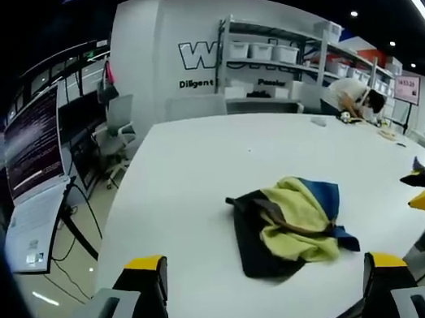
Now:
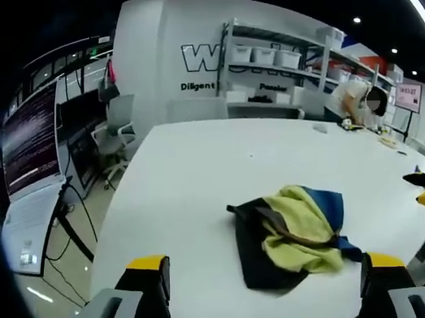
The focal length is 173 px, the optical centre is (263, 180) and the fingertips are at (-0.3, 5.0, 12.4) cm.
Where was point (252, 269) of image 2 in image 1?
[250, 259]
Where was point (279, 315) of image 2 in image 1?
[276, 303]
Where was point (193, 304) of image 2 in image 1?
[193, 295]
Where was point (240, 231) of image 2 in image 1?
[239, 222]
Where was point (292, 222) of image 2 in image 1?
[288, 212]
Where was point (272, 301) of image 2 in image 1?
[270, 289]
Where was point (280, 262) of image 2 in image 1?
[278, 251]
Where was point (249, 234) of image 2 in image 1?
[247, 224]
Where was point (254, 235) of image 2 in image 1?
[252, 225]
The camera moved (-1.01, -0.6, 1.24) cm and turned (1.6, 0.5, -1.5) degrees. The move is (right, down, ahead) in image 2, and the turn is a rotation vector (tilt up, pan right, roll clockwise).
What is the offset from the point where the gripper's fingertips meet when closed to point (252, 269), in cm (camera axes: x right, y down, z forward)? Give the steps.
Same point in image 1: (250, 259)
Lens distortion: too large to triangulate
Estimated depth ≈ 25.7 cm
Right of the camera ≈ -1.9 cm
Down from the camera ≈ 14.8 cm
Offset = (right, down, depth) - fingertips = (-1.9, 14.8, 25.7) - (-0.3, 5.0, 12.4) = (-1.6, 9.8, 13.3) cm
Between the fingers? no
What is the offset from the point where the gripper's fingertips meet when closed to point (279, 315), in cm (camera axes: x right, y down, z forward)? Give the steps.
Same point in image 1: (276, 303)
Lens distortion: too large to triangulate
Estimated depth ≈ 20.3 cm
Right of the camera ≈ 2.3 cm
Down from the camera ≈ 20.9 cm
Offset = (right, down, depth) - fingertips = (2.3, 20.9, 20.3) - (-0.3, 5.0, 12.4) = (2.6, 15.9, 7.9) cm
Between the fingers? no
